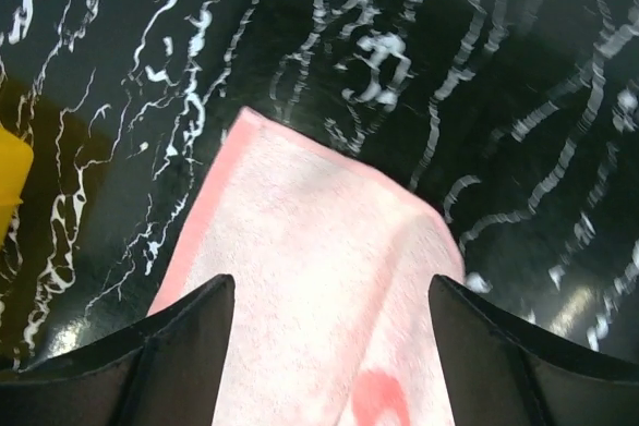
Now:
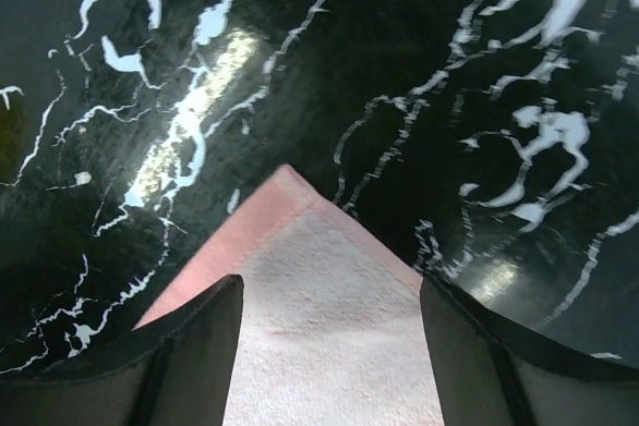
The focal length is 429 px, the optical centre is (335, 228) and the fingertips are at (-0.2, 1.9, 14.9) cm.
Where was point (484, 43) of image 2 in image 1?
[331, 12]
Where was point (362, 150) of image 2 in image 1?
[284, 88]
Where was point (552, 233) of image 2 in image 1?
[405, 107]
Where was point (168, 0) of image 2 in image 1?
[175, 38]
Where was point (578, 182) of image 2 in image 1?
[409, 73]
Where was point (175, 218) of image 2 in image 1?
[194, 156]
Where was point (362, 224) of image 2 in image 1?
[295, 130]
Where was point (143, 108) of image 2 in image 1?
[170, 97]
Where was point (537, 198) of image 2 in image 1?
[388, 89]
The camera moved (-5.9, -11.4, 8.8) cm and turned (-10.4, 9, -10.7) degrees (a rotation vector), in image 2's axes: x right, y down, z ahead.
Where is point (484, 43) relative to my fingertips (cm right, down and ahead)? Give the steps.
Match in image 1: (331, 12)
Lens distortion: small
Corrected for the turn = (331, 12) rotated by (10.4, -9, 10.7) degrees = (312, -102)
Shift in x = 312 − 484 = -172 px
Pixels from centre = 312 − 335 = -23 px
Depth = (focal length × move right − pixels from centre × move ahead) ÷ shift = (429 × (-5.9) − (-23) × 8.8) ÷ (-172) = (-2531.1 − (-202.4)) ÷ (-172) = -2328.7 ÷ (-172) = 13.5 cm
Right of the camera = (x − centre x) × depth ÷ focal length = (484 − 335) × 13.5 ÷ 429 = 4.7 cm
Down from the camera = (y − centre y) × depth ÷ focal length = (43 − 228) × 13.5 ÷ 429 = -5.8 cm
From the fingertips = (right, down, depth) − fingertips = (4.7, -5.8, 13.5) − (-0.2, 1.9, 14.9) = (4.9, -7.7, -1.4) cm
Between the fingers? no
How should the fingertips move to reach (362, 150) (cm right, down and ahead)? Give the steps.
Match in image 1: (284, 88)
Lens distortion: small
Corrected for the turn = (284, 88) rotated by (10.4, -9, 10.7) degrees = (245, -25)
Shift in y = -25 − 150 = -175 px
Pixels from centre = -25 − 228 = -253 px
Depth = (focal length × move down − pixels from centre × move ahead) ÷ shift = (429 × (-11.4) − (-253) × 8.8) ÷ (-175) = (-4890.6 − (-2226.4)) ÷ (-175) = -2664.2 ÷ (-175) = 15.2 cm
Right of the camera = (x − centre x) × depth ÷ focal length = (362 − 335) × 15.2 ÷ 429 = 1.0 cm
Down from the camera = (y − centre y) × depth ÷ focal length = (150 − 228) × 15.2 ÷ 429 = -2.8 cm
From the fingertips = (right, down, depth) − fingertips = (1.0, -2.8, 15.2) − (-0.2, 1.9, 14.9) = (1.2, -4.7, 0.3) cm
Between the fingers? no
